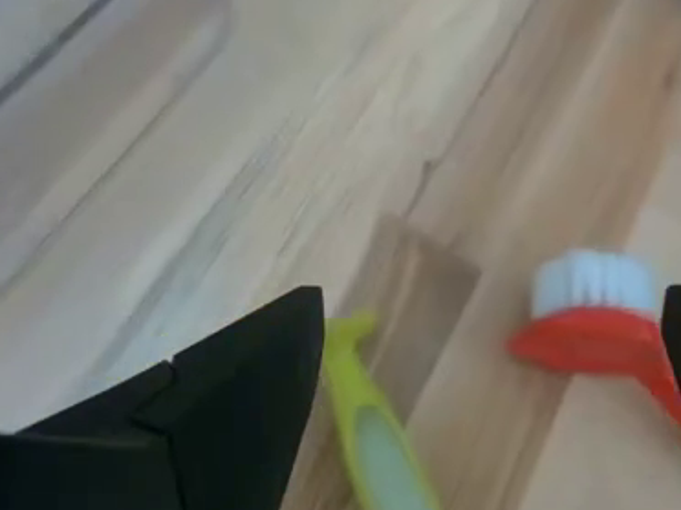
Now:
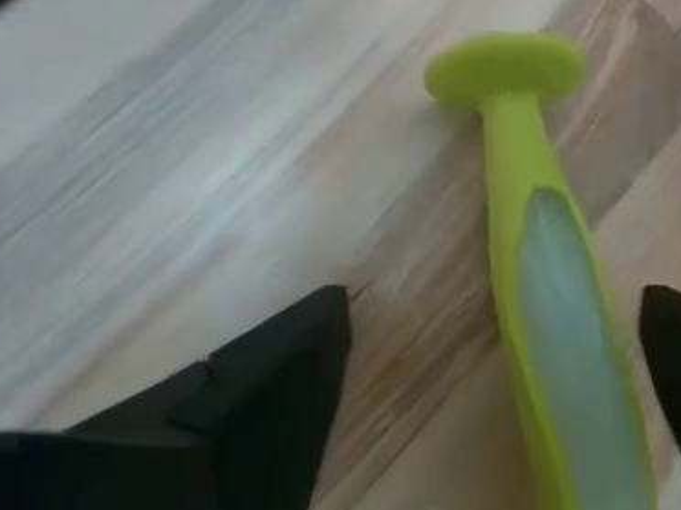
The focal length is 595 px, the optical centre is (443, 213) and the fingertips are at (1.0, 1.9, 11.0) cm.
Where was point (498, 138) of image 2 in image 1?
[333, 378]
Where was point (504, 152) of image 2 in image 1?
[343, 385]
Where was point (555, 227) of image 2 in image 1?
[377, 427]
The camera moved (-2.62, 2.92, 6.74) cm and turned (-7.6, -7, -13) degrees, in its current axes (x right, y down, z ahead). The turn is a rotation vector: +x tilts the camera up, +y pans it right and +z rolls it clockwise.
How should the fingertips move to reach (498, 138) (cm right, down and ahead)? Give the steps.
In image 1: (333, 378)
Lens distortion: small
Corrected for the turn = (333, 378) rotated by (7.6, 7, 13) degrees = (384, 275)
Parallax in y = 275 - 138 = 137 px
Pixels from centre = 275 - 213 = 62 px
Depth = (focal length * move down - pixels from centre * move ahead) / parallax = (595 * 2.92 - 62 * 6.74) / 137 = (1737.4 - 417.88) / 137 = 1319.52 / 137 = 9.6 cm
Right of the camera = (x - centre x) * depth / focal length = (498 - 443) * 9.6 / 595 = 0.9 cm
Down from the camera = (y - centre y) * depth / focal length = (138 - 213) * 9.6 / 595 = -1.2 cm
Offset = (right, down, depth) - fingertips = (0.9, -1.2, 9.6) - (1.0, 1.9, 11.0) = (-0.1, -3.1, -1.4) cm
Would the fingertips close on that exact spot? no
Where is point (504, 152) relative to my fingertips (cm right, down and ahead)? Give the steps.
In image 1: (343, 385)
Lens distortion: small
Corrected for the turn = (343, 385) rotated by (7.6, 7, 13) degrees = (392, 283)
Parallax in y = 283 - 152 = 131 px
Pixels from centre = 283 - 213 = 70 px
Depth = (focal length * move down - pixels from centre * move ahead) / parallax = (595 * 2.92 - 70 * 6.74) / 131 = (1737.4 - 471.8) / 131 = 1265.6 / 131 = 9.7 cm
Right of the camera = (x - centre x) * depth / focal length = (504 - 443) * 9.7 / 595 = 1.0 cm
Down from the camera = (y - centre y) * depth / focal length = (152 - 213) * 9.7 / 595 = -1.0 cm
Offset = (right, down, depth) - fingertips = (1.0, -1.0, 9.7) - (1.0, 1.9, 11.0) = (0.0, -2.9, -1.3) cm
Would the fingertips close on that exact spot? no
